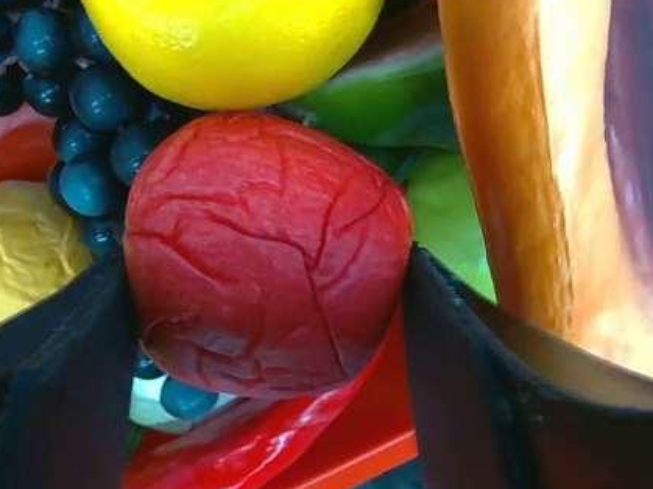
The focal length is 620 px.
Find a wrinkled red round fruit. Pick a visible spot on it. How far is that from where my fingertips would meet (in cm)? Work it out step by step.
Where the fingertips would meet: pixel (273, 262), depth ≈ 14.9 cm
Wrinkled red round fruit: pixel (268, 237), depth ≈ 11.4 cm
Forward = object depth − fingertip depth = 11.4 − 14.9 = -3.5 cm
Right of the fingertips ≈ 0.0 cm
Down from the fingertips ≈ -0.9 cm
Total distance = √(forward² + right² + down²) = √((-3.5)² + 0.0² + (-0.9)²) = 3.6 cm
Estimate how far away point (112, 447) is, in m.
0.11
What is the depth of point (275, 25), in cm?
12.2
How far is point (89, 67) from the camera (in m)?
0.17
